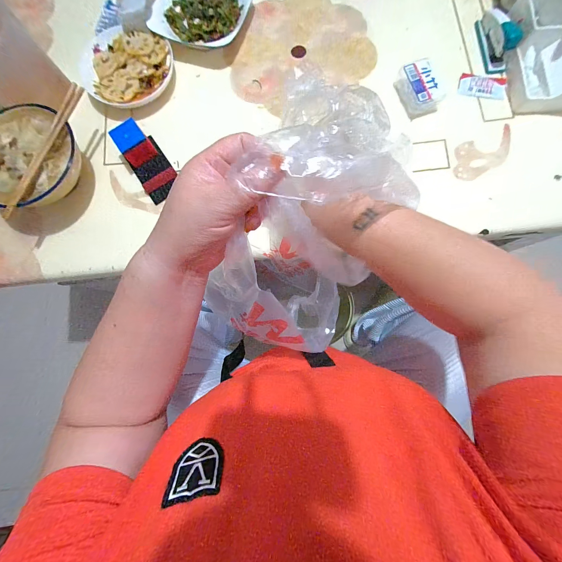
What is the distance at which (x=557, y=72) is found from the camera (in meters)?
0.42

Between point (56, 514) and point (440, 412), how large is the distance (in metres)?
0.31

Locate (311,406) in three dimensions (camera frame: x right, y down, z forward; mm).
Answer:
(30, 123, 249)

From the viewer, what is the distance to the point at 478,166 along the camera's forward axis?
44.1 centimetres

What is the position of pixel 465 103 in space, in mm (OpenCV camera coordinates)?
(334, -321, 459)

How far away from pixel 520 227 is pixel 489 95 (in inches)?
9.71

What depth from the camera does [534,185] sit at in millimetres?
435

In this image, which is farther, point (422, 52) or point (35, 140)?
point (422, 52)

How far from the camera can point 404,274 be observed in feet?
0.85

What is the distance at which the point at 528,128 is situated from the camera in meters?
0.45

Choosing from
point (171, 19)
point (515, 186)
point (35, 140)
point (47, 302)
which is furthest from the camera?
point (47, 302)

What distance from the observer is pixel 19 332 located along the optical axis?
1.01m

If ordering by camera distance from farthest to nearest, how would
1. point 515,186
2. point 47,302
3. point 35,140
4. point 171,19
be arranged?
point 47,302 → point 171,19 → point 515,186 → point 35,140

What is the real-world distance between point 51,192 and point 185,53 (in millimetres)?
345

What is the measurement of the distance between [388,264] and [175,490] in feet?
0.90

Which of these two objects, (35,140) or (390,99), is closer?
(35,140)

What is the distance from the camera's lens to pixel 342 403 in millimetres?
245

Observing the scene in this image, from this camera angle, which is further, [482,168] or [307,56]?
[307,56]

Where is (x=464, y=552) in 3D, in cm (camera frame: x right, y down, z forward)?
(10.3, 15.2, 14.3)

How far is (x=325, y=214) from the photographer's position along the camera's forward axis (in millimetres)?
299

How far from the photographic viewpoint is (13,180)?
38.5 centimetres

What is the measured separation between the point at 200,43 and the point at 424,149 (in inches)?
18.13

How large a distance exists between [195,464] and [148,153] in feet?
1.54
